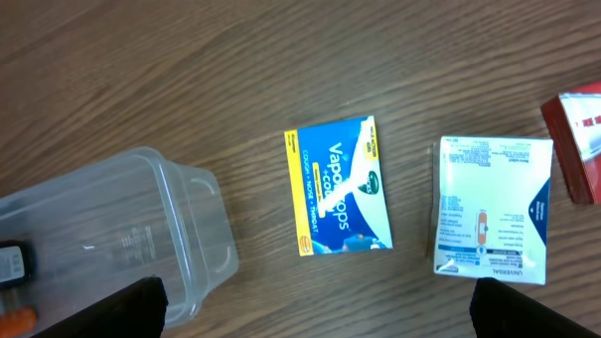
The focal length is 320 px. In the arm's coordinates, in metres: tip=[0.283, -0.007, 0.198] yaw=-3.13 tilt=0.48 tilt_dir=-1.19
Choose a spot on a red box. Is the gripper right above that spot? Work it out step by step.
Red box: at (589, 113)
Spot straight below the gripper: (354, 222)
Gap right in the picture ~ 0.172 m
Gap up in the picture ~ 0.086 m
Picture right, in the arm's axes = (cos(yaw), sin(yaw)) = (cos(-3.13), sin(-3.13)) = (-1.000, -0.012)
Picture up, in the arm's axes = (-sin(yaw), cos(yaw)) = (0.012, -1.000)
Move = gap right * picture right + gap up * picture up = 0.172 * (-1.000, -0.012) + 0.086 * (0.012, -1.000) = (-0.171, -0.088) m
Target = tip + move = (0.283, -0.007) + (-0.171, -0.088) = (0.112, -0.095) m
Length of the move = sqrt((-0.171)**2 + (-0.088)**2) = 0.192 m
Lined up (within 0.02 m)? 0.192 >= 0.02, so no
